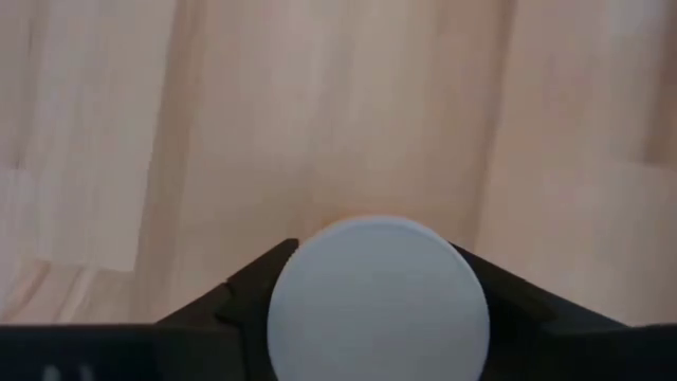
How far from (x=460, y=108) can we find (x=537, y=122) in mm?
36

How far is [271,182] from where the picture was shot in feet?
0.47

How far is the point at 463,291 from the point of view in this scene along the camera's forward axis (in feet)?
0.23

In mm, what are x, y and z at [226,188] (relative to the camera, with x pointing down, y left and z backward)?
(-1, 45, -140)

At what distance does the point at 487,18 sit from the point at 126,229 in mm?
176

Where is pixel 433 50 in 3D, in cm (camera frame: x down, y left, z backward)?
(-6.1, -4.1, -14.7)

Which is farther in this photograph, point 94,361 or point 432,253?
point 432,253

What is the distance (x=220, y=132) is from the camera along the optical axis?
0.457 ft

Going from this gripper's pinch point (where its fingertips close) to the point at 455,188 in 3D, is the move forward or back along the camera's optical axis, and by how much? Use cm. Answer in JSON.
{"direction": "forward", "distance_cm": 4.0}

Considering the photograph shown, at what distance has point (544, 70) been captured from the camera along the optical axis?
5.93 inches

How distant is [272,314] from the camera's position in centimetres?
7.0

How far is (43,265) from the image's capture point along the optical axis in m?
0.14

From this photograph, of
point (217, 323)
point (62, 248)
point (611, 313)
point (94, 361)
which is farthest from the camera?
point (611, 313)

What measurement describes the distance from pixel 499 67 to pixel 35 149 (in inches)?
7.67

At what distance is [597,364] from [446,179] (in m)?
0.11

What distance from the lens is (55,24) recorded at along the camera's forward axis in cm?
13.4

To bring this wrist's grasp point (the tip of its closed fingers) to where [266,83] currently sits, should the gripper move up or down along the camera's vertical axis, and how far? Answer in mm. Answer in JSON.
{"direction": "up", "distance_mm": 63}

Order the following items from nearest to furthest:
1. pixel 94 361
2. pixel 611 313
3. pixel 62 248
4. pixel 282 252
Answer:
pixel 94 361, pixel 282 252, pixel 62 248, pixel 611 313

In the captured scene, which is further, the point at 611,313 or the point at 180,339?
the point at 611,313

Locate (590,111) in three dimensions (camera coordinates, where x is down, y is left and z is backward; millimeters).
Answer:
(-36, -115, -153)

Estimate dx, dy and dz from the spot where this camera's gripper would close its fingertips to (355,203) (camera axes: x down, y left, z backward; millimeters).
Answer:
(-13, 2, -36)

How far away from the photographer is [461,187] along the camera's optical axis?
0.15 metres

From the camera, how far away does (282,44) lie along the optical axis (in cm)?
14.1

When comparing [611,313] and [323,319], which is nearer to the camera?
[323,319]

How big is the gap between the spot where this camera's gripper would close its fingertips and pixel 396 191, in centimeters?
4.5

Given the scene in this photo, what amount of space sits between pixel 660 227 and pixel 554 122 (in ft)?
0.23

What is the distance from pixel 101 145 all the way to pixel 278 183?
7.2 centimetres
